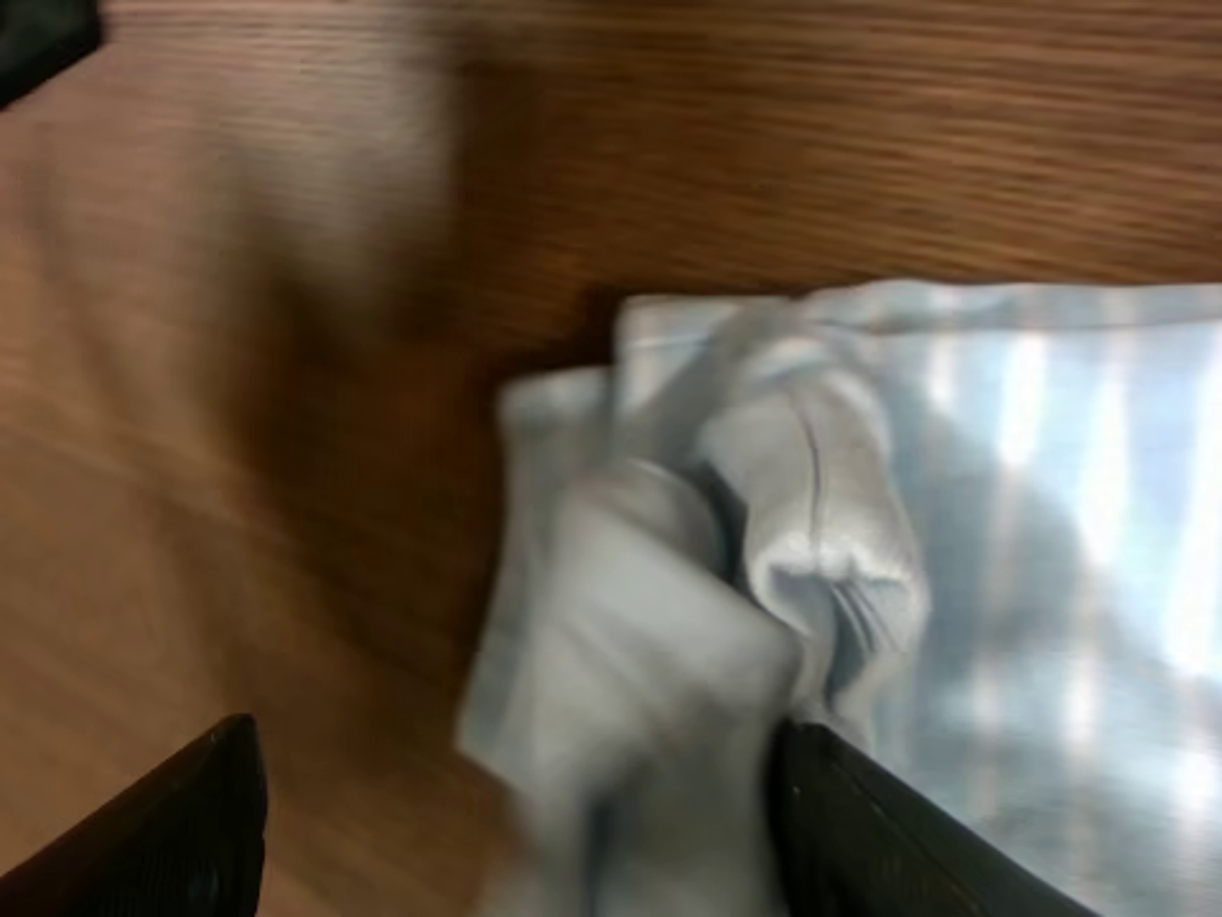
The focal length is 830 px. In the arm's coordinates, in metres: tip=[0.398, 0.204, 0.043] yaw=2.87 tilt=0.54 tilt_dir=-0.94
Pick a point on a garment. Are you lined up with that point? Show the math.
Garment: pixel (1039, 459)
Spot straight below the gripper: (576, 720)
Error right in the picture ≈ 0.053 m
Error up in the picture ≈ 0.032 m
Picture right, in the arm's axes = (cos(yaw), sin(yaw)) = (cos(2.87), sin(2.87)) = (-0.963, 0.268)
Picture up, in the arm's axes = (-sin(yaw), cos(yaw)) = (-0.268, -0.963)
Move = error right × picture right + error up × picture up = 0.053 × (-0.963, 0.268) + 0.032 × (-0.268, -0.963) = (-0.060, -0.017) m
Target = tip + move = (0.398, 0.204) + (-0.060, -0.017) = (0.338, 0.187) m
Distance to move = √((-0.060)² + (-0.017)²) = 0.062 m
Lined up (within 0.02 m)? 0.062 ≥ 0.02, so no
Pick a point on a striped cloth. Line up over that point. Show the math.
Striped cloth: pixel (1118, 709)
Spot straight below the gripper: (576, 720)
Error right in the picture ≈ 0.065 m
Error up in the picture ≈ -0.001 m
Picture right, in the arm's axes = (cos(yaw), sin(yaw)) = (cos(2.87), sin(2.87)) = (-0.963, 0.268)
Picture up, in the arm's axes = (-sin(yaw), cos(yaw)) = (-0.268, -0.963)
Move = error right × picture right + error up × picture up = 0.065 × (-0.963, 0.268) + (-0.001) × (-0.268, -0.963) = (-0.062, 0.018) m
Target = tip + move = (0.398, 0.204) + (-0.062, 0.018) = (0.336, 0.222) m
Distance to move = √((-0.062)² + 0.018²) = 0.065 m
Lined up to begin with (within 0.02 m)? 0.065 ≥ 0.02, so no
